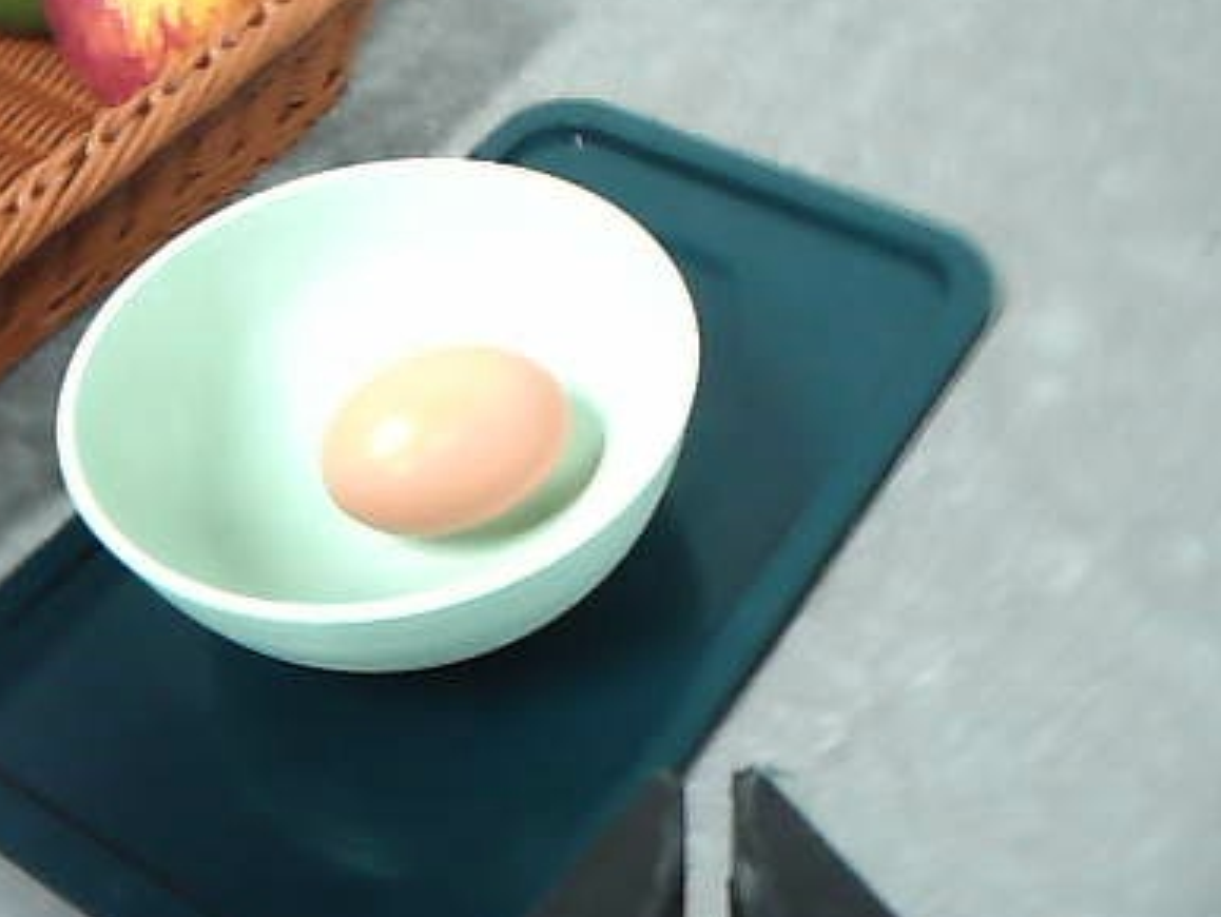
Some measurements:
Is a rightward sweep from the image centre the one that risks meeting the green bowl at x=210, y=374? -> no
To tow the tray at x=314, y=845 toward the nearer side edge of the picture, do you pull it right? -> no
